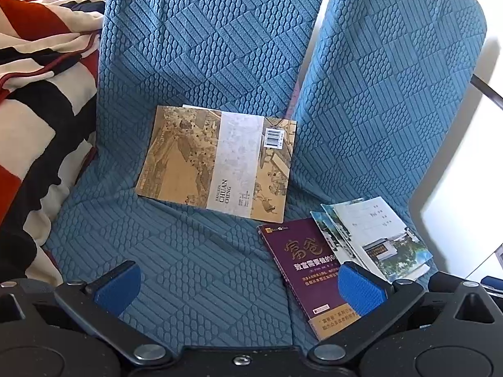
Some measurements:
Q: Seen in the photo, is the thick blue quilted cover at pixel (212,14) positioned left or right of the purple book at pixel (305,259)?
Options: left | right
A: left
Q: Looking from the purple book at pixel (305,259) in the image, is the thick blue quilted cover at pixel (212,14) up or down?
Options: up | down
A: up
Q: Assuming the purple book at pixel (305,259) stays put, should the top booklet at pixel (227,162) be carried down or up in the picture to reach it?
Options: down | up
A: down
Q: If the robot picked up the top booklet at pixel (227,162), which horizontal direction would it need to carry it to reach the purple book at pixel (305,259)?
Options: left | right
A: right
